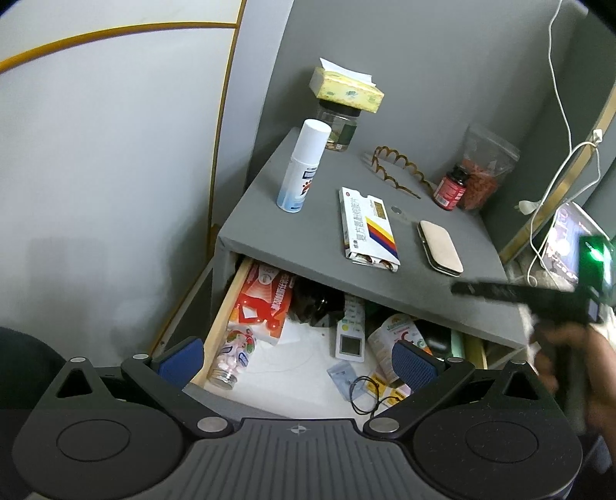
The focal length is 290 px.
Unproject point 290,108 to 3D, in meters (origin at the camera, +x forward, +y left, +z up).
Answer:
(0.612, 0.008, 0.411)

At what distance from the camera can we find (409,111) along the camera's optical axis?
0.560 meters

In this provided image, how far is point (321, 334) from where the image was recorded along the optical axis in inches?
17.42

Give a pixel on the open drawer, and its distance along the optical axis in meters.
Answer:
(308, 369), 0.405 meters

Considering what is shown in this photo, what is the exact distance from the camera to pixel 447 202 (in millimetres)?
585

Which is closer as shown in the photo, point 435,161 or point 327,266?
point 327,266

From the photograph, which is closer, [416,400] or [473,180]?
[416,400]

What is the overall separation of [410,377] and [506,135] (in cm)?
75.1

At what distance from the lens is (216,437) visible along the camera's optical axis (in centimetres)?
5.9

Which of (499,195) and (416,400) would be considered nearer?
(416,400)

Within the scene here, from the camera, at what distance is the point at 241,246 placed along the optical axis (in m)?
0.361

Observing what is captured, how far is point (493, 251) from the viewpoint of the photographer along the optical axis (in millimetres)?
569

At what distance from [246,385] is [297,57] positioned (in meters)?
0.653

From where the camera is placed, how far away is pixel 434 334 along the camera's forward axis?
0.453 metres

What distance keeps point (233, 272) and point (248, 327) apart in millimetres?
79

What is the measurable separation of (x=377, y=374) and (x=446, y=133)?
57.0 cm

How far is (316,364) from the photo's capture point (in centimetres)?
41.3

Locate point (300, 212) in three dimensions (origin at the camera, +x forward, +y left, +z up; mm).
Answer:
(431, -10, 105)
